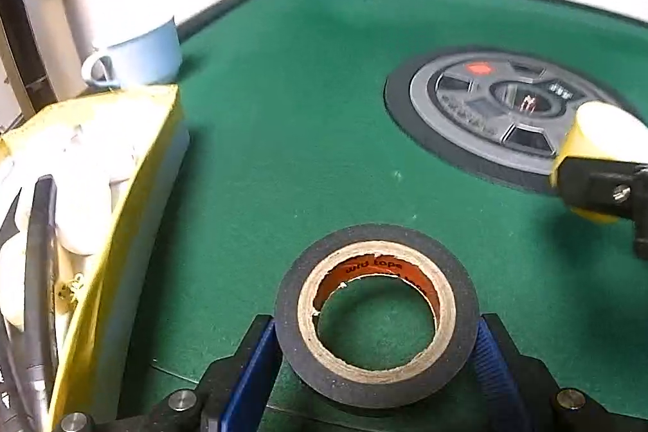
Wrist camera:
For a 8 centimetres opening, is the black tape roll narrow enough? Write 1 for yes and 0 for no.
1
Tell me which of the black tape roll and the cup at column 146, row 58 sits nearer to the lens.
black tape roll
